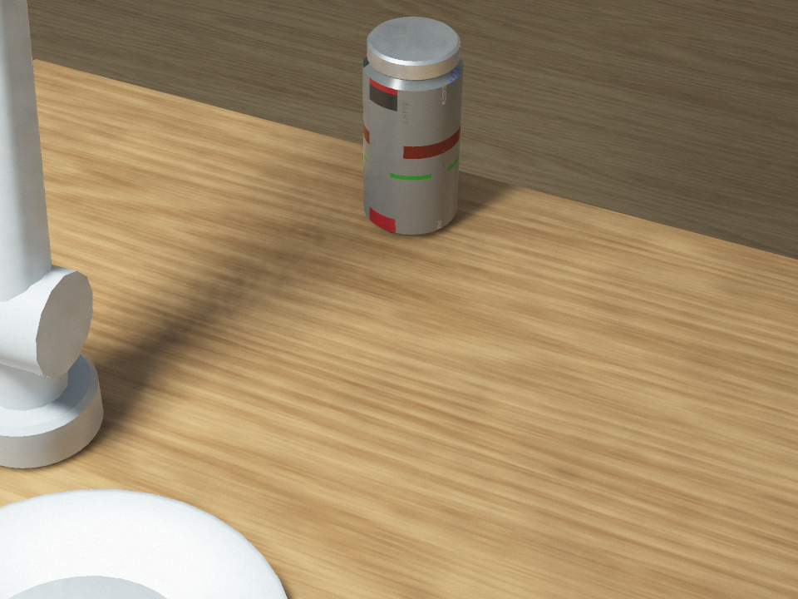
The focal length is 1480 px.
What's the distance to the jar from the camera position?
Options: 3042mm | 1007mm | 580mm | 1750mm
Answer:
1007mm
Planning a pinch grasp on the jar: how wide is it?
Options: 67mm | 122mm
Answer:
67mm
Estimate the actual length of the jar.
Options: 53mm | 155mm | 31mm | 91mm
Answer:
155mm
